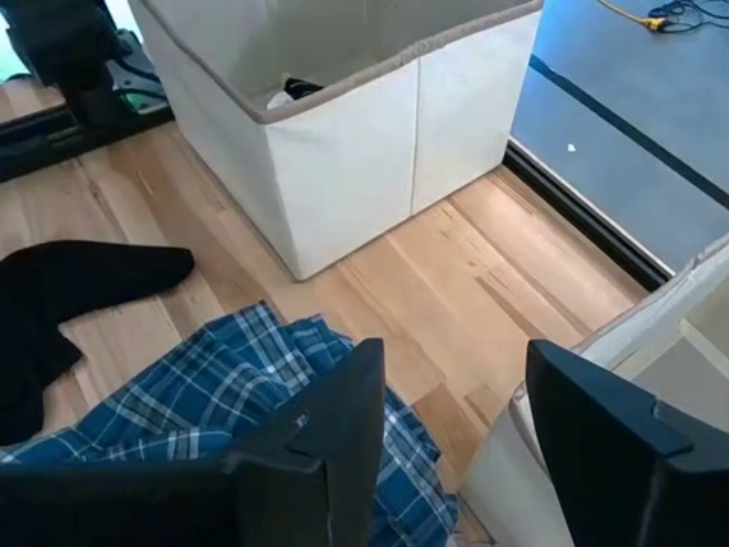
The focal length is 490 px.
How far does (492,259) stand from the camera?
1.699ft

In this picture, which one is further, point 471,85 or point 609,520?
point 471,85

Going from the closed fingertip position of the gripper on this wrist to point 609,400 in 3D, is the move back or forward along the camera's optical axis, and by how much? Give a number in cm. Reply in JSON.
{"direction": "back", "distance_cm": 3.5}

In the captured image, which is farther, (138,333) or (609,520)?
(138,333)

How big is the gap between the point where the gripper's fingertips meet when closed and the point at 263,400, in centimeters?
28.1

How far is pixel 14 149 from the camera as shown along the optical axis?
599 millimetres

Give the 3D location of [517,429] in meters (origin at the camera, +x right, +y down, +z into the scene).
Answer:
(0.073, 0.075, 0.230)

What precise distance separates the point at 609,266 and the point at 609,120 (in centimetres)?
182.2

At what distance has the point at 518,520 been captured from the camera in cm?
29.2

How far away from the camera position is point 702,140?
6.338 feet

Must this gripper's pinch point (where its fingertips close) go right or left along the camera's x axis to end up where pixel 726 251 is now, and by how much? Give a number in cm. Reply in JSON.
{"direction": "right", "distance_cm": 20.3}

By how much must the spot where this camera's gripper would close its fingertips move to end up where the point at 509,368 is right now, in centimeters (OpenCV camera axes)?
(11.3, 7.0, 34.1)

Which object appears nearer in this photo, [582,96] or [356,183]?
[356,183]

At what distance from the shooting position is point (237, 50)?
61.1cm

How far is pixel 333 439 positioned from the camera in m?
0.063

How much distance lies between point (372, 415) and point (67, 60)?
0.589m

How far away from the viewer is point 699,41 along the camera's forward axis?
92.18 inches

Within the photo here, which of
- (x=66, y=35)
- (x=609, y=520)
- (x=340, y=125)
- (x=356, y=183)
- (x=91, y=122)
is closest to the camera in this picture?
(x=609, y=520)

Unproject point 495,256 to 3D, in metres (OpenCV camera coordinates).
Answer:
(0.142, -0.019, 0.520)

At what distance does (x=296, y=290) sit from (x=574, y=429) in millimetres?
440

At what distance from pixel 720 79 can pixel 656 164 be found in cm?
77.9

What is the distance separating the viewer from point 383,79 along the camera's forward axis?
37.6 centimetres

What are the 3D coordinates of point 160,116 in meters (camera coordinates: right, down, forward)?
(-0.253, -0.197, 0.648)

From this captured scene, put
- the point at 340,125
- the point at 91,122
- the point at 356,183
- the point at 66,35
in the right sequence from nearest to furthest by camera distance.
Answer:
the point at 340,125
the point at 356,183
the point at 66,35
the point at 91,122

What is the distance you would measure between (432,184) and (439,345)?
17.3 cm

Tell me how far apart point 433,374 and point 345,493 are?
1.288 ft

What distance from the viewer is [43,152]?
606 millimetres
